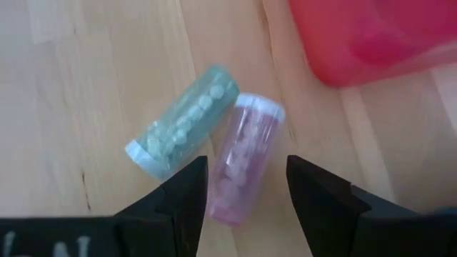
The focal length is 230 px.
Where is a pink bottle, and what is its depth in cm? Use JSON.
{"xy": [258, 118], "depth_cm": 11.4}
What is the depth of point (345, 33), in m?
0.11
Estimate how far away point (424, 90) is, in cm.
13.9
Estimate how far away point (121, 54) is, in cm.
13.8
